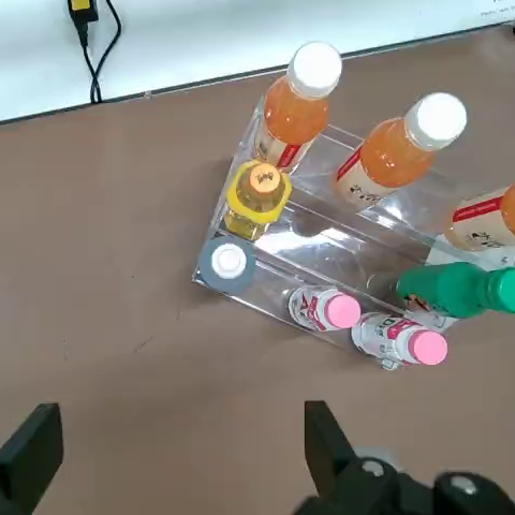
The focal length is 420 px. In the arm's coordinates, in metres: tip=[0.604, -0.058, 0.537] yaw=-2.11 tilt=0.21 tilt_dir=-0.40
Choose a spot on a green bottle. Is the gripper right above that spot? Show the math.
Green bottle: at (471, 290)
Where the gripper would land: (215, 322)
Gap right in the picture ≈ 0.277 m
Gap up in the picture ≈ 0.044 m
Picture right, in the arm's axes = (cos(yaw), sin(yaw)) = (cos(-2.11), sin(-2.11)) = (-0.513, -0.858)
Picture up, in the arm's axes = (-sin(yaw), cos(yaw)) = (0.858, -0.513)
Move = gap right * picture right + gap up * picture up = 0.277 * (-0.513, -0.858) + 0.044 * (0.858, -0.513) = (-0.104, -0.260) m
Target = tip + move = (0.604, -0.058) + (-0.104, -0.260) = (0.500, -0.318) m
Length of the move = sqrt((-0.104)^2 + (-0.260)^2) = 0.280 m
Lined up (within 0.02 m)? 0.280 >= 0.02, so no
